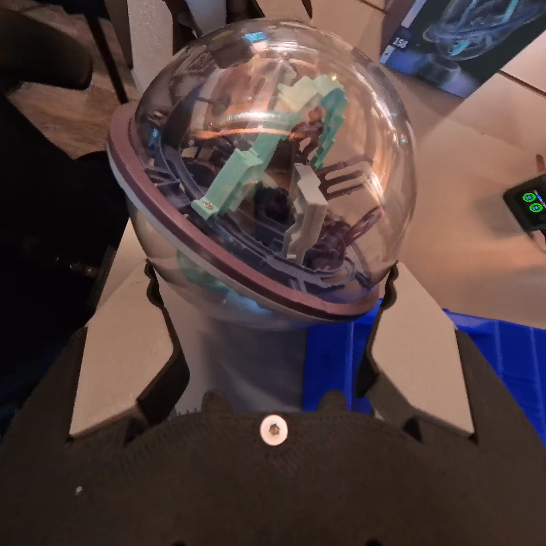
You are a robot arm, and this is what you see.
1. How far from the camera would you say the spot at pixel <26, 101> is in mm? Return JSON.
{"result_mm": 933}
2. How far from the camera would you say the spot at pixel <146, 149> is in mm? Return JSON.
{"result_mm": 84}
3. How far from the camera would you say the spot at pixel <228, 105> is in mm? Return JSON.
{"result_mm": 86}
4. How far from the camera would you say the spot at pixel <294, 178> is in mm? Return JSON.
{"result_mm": 85}
